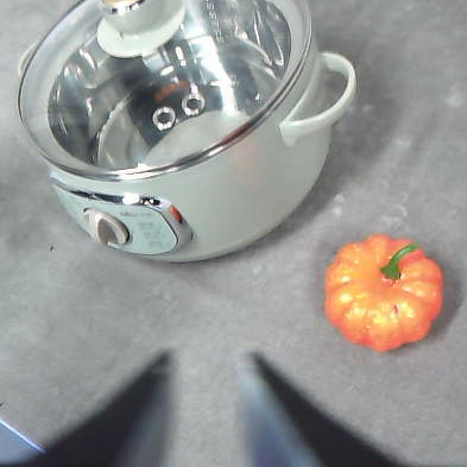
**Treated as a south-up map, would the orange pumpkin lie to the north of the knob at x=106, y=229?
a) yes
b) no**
a

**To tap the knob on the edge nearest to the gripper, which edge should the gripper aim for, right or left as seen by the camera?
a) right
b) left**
a

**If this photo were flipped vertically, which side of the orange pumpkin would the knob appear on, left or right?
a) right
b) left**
b

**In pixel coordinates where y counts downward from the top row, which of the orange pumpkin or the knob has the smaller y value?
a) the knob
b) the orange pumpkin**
a

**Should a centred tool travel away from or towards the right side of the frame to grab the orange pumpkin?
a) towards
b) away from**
a

